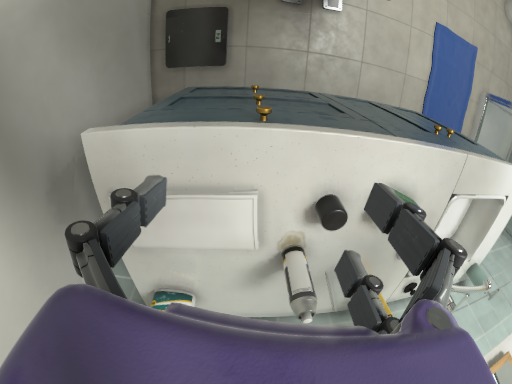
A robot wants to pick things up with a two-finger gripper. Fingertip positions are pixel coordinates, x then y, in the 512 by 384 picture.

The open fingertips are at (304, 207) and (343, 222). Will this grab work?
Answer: Yes

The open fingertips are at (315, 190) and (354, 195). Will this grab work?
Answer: No

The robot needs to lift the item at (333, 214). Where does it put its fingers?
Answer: [[312, 218], [346, 199]]

